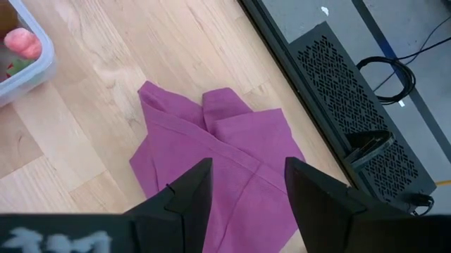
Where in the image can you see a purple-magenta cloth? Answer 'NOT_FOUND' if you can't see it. (225, 154)
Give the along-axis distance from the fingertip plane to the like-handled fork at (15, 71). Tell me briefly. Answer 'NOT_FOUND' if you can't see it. NOT_FOUND
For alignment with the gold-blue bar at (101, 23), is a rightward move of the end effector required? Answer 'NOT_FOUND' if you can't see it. NOT_FOUND
